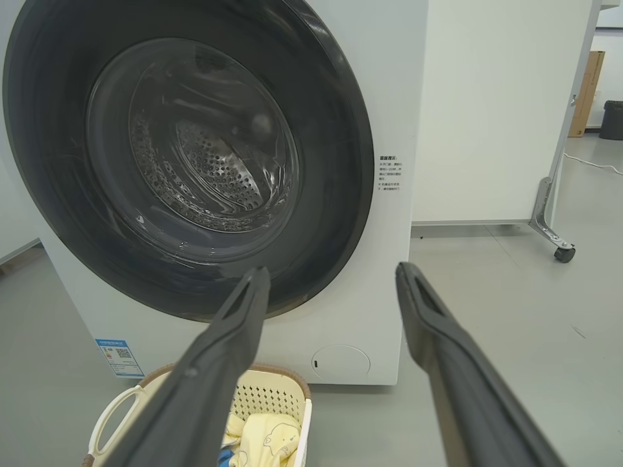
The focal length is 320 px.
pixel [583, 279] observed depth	35.2 inches
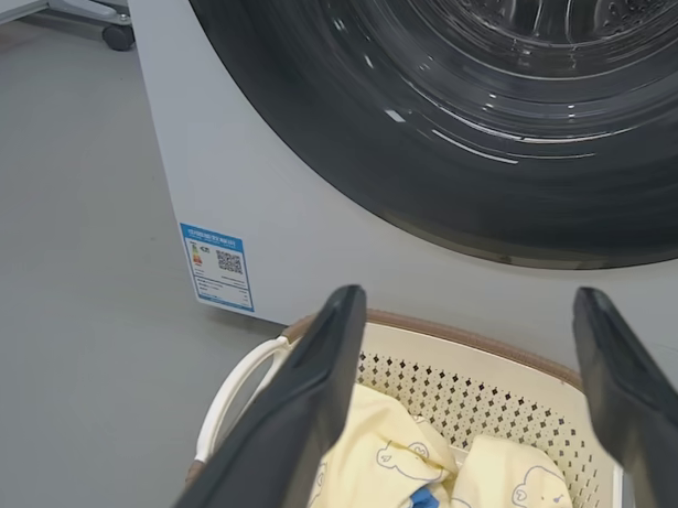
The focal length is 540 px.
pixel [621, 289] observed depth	16.5 inches
